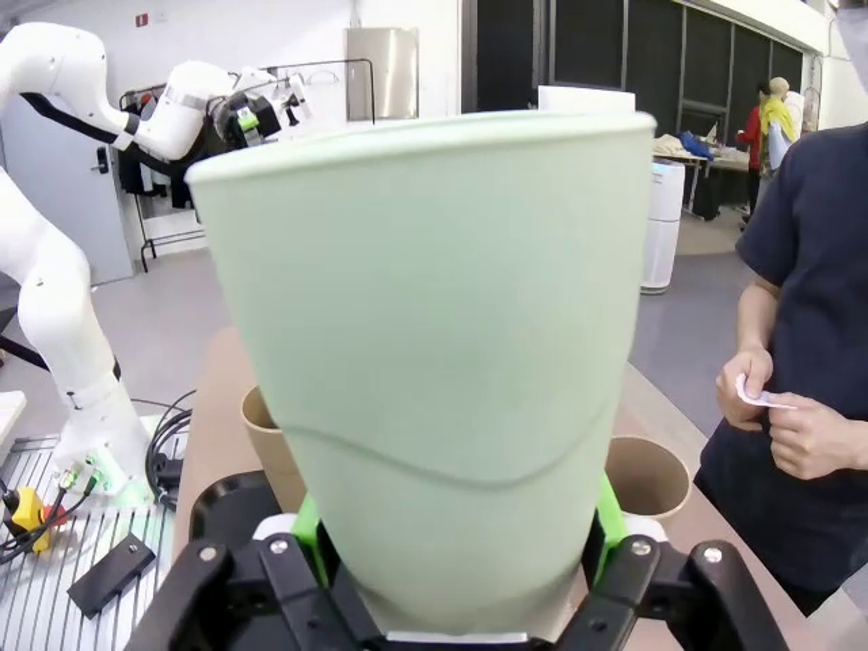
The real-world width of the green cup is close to 64 mm.
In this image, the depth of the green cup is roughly 64 mm.
